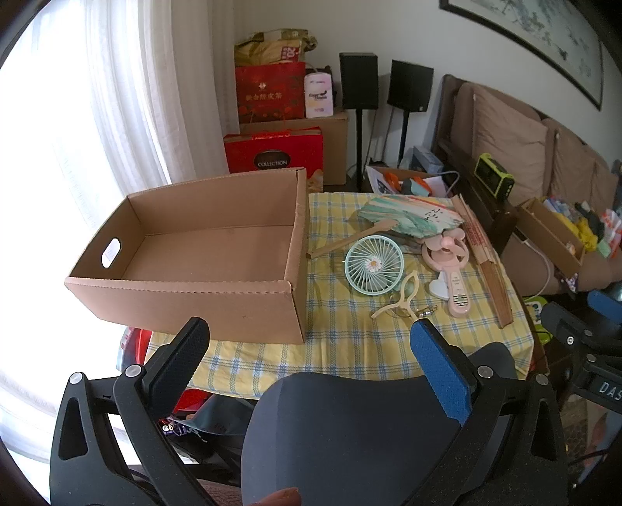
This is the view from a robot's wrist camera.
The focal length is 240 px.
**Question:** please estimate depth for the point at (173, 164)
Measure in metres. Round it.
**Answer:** I'd say 0.42 metres.

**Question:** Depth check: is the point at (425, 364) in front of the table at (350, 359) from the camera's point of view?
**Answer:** Yes

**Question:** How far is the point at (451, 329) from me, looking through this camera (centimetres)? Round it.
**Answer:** About 31 centimetres.

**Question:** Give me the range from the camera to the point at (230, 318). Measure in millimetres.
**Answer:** Somewhere near 247 millimetres.

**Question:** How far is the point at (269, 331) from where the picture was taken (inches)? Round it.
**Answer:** About 11 inches from the camera.

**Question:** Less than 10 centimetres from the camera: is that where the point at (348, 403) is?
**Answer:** No

